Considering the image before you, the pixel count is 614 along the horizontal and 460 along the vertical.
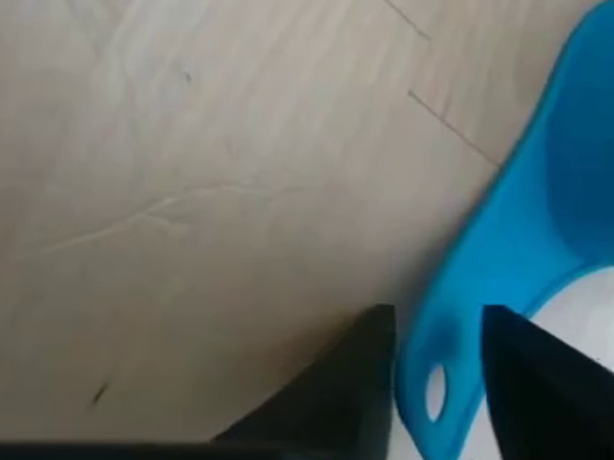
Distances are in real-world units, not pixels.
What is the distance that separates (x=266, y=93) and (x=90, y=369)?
0.132 feet

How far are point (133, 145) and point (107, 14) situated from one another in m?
0.014

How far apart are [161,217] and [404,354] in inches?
1.84

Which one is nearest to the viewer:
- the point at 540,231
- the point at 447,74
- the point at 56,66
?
the point at 56,66

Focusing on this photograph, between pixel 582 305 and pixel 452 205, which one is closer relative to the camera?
pixel 452 205

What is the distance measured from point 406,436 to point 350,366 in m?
0.032

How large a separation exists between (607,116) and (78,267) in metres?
0.092

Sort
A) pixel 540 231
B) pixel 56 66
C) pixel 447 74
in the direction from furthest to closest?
pixel 540 231 > pixel 447 74 > pixel 56 66

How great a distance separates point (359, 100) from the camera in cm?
8.0

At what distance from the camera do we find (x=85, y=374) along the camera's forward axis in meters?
0.070

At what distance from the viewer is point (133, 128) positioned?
0.067 m

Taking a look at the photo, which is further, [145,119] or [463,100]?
[463,100]

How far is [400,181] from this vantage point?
0.087 m

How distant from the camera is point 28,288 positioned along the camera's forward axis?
65 millimetres

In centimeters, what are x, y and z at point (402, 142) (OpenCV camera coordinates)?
(1.5, -1.4, 8.6)

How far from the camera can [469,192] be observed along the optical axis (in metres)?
0.096

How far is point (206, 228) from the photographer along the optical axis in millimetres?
74

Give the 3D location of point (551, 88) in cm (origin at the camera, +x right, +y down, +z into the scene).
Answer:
(4.8, -2.8, 10.4)

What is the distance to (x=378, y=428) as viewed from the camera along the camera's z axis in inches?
3.09

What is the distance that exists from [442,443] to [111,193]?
0.073m

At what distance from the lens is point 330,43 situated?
0.077 metres

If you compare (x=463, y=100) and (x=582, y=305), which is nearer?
(x=463, y=100)

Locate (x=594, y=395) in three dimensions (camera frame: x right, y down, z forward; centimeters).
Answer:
(3.5, 2.0, 6.4)
